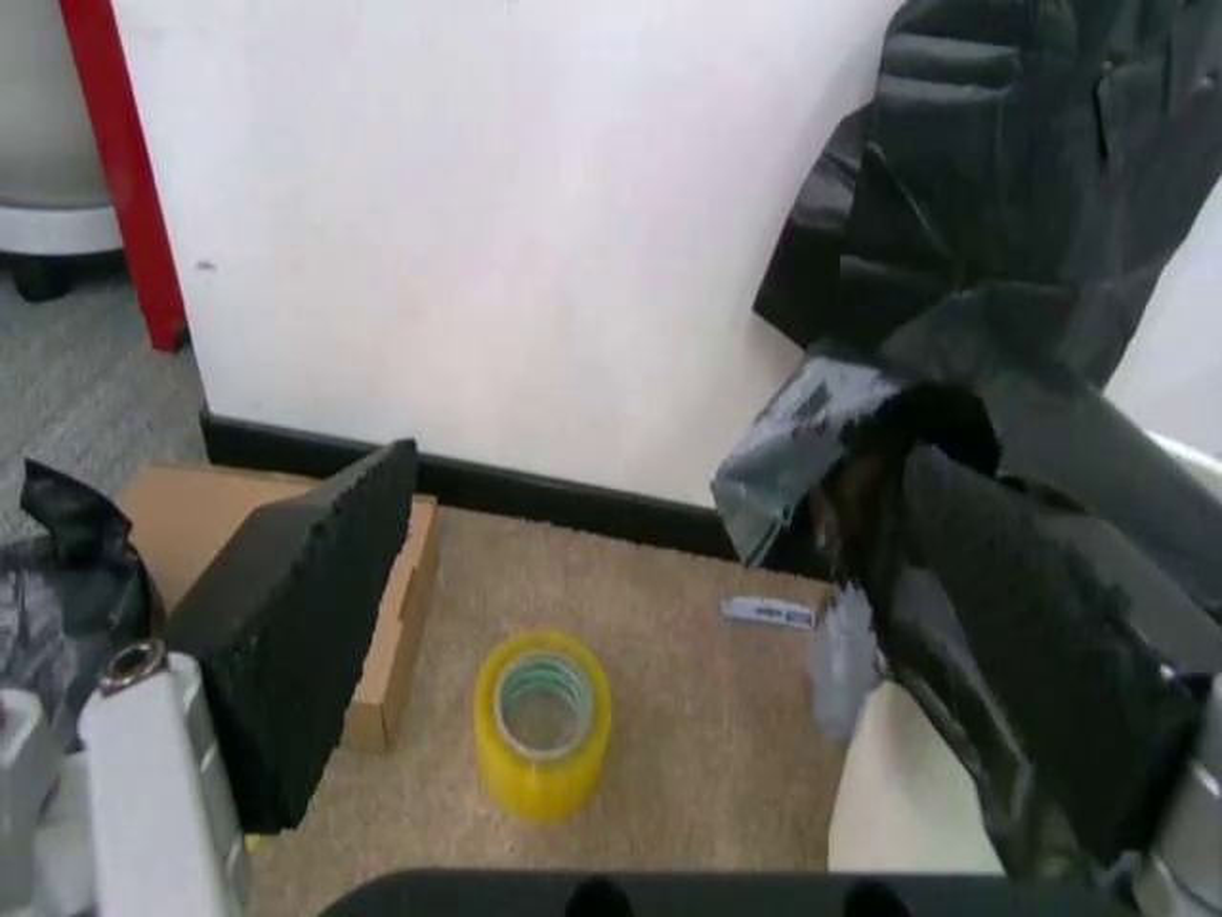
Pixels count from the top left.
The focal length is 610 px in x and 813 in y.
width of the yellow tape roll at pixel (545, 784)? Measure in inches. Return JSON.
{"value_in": 4.5}
